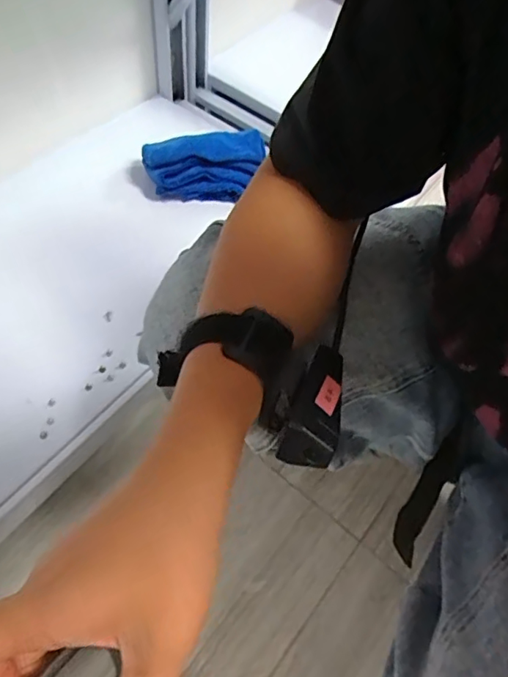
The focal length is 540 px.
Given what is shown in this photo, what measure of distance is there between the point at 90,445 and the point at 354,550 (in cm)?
34.4

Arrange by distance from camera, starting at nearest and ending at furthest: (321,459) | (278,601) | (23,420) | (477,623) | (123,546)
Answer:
(123,546) < (321,459) < (477,623) < (23,420) < (278,601)

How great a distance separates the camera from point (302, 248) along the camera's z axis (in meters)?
0.326

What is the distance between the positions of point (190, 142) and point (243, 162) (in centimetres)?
8.1

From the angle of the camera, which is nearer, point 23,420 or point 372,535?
point 23,420

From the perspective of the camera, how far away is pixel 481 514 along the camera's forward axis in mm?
424

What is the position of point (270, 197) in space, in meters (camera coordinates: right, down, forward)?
(0.010, -0.088, 0.325)

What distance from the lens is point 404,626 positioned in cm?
39.1

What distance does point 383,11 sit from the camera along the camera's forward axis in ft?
0.941

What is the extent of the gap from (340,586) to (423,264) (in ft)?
1.393

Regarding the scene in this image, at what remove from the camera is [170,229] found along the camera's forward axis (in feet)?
2.486

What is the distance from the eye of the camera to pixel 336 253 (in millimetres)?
337

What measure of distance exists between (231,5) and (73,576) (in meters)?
0.939

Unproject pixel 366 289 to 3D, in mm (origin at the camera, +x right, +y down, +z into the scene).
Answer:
(83, -38, 398)

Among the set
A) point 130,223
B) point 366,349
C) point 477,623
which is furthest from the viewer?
point 130,223

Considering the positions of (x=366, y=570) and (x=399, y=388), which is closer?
(x=399, y=388)

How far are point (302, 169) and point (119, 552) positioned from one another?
0.236 m

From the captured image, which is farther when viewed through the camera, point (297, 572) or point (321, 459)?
point (297, 572)

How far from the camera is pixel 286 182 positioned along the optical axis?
324 millimetres

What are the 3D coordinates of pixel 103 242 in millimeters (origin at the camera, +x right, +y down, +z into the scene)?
(-210, -135, 729)

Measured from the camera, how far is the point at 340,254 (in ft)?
1.118

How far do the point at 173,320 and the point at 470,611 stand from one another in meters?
0.264

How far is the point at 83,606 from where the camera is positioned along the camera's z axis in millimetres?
215
